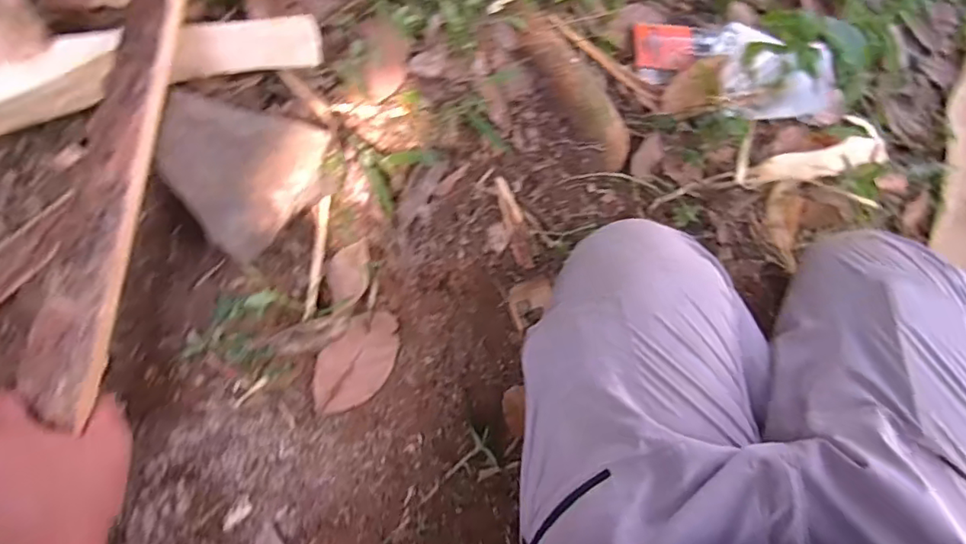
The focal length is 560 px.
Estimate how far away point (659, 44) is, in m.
0.79
